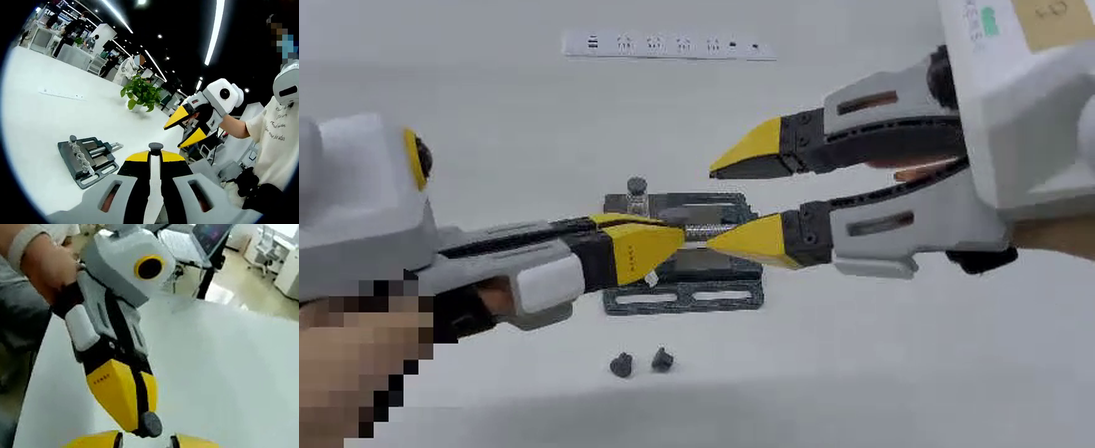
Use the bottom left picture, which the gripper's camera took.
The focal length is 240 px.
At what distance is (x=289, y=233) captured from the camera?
3998 mm

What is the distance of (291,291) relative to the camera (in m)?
3.328

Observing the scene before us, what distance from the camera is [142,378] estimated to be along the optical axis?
0.598 feet

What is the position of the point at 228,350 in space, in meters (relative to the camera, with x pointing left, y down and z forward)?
(-0.199, 0.038, 0.576)

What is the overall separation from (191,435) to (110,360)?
0.913ft

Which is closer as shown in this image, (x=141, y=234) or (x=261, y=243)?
(x=141, y=234)

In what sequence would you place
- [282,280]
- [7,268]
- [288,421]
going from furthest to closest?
[282,280] > [7,268] > [288,421]

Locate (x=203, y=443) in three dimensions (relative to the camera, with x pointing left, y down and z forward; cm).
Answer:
(-2.4, 4.8, 9.4)

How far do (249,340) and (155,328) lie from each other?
0.281 meters

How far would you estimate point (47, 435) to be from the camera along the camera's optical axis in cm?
30.6

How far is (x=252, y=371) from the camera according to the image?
53.7 cm

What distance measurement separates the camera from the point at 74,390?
0.381 metres

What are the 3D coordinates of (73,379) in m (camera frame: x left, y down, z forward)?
(0.134, 0.078, 0.397)

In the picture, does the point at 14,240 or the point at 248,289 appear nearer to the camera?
the point at 14,240

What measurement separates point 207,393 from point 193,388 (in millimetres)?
29

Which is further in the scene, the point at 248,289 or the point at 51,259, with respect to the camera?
the point at 248,289

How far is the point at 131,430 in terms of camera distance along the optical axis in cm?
14.9

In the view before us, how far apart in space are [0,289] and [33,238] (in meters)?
0.762

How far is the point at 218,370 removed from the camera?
0.510 meters

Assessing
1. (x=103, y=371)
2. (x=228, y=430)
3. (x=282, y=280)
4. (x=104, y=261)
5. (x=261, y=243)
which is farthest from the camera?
(x=261, y=243)

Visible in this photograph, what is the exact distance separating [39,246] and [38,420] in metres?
0.251

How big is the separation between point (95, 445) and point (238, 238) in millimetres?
5008

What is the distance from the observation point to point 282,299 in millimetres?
3218
